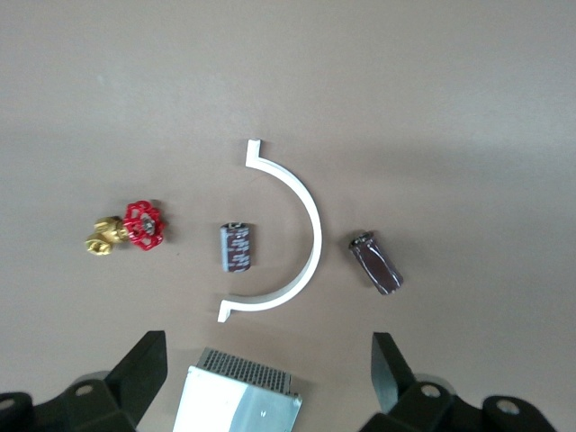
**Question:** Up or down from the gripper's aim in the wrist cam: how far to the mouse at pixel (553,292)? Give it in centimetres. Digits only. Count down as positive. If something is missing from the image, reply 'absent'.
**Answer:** absent

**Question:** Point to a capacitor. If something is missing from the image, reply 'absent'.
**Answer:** (238,246)

